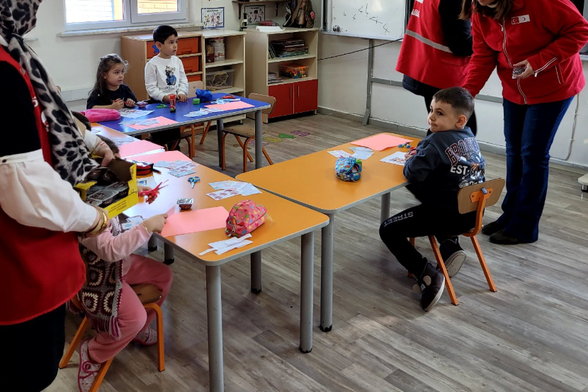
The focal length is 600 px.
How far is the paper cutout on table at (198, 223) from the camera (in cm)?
233.4
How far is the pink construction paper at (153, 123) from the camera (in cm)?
372.1
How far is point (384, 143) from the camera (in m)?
3.48
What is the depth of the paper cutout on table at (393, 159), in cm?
317.2
